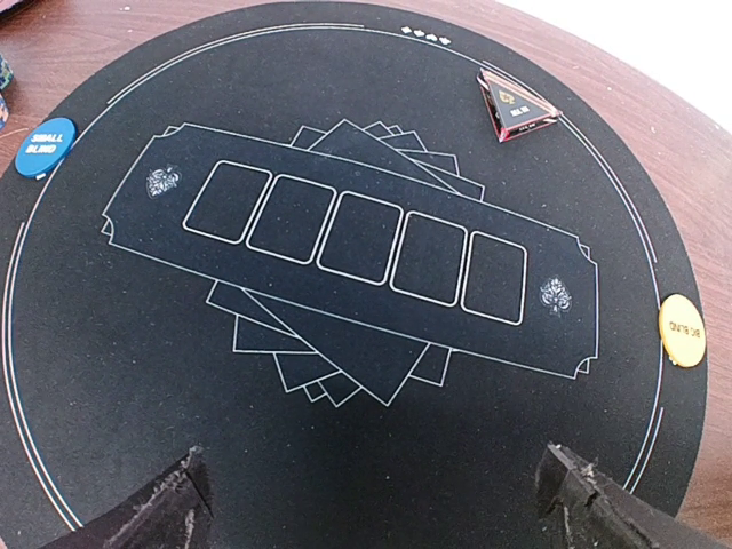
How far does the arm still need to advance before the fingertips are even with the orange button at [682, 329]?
9.9 centimeters forward.
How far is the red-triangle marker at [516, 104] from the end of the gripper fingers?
Looks like 25.0 centimeters.
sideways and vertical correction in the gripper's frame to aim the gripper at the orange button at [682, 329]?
It's 19.7 centimeters to the right and 2.4 centimeters down.
